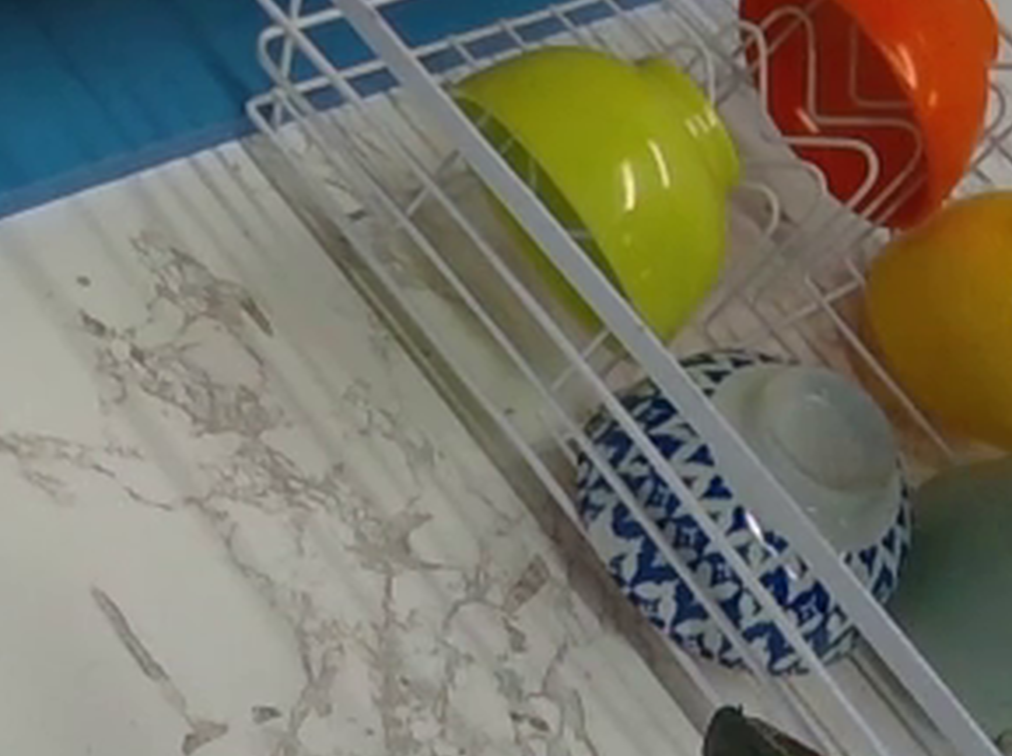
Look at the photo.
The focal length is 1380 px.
Query: Pulling the blue-white patterned bowl at 863,509 toward the side edge of the photo it's farthest from: left or right?
Result: left
Query: Would swinging the camera right bring the blue-white patterned bowl at 863,509 closer to the middle of the image?
Result: yes
Query: If the camera pans steadily, which direction, right or left, keeps the orange bowl at 870,36 in view the longest?
Result: right
